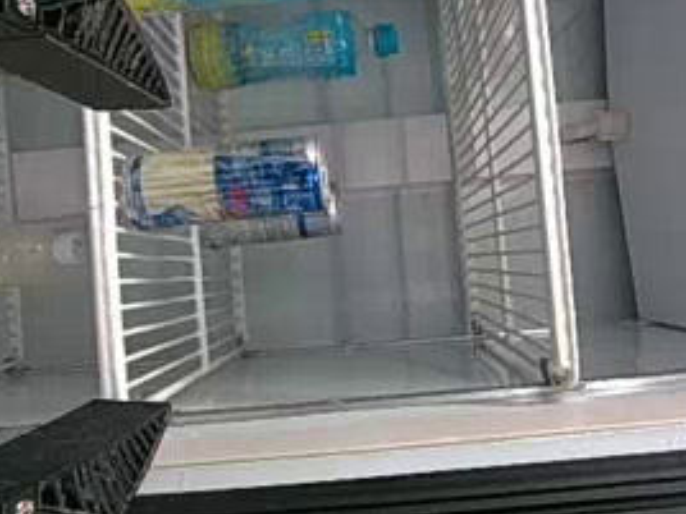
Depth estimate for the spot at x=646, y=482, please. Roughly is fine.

9 in.

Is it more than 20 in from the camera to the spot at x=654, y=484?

No.

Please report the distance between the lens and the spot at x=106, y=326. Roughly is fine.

14 in.

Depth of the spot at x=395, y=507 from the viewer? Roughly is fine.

9 in.

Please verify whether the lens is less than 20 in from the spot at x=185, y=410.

Yes.

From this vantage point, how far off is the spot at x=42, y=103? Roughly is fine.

28 in.

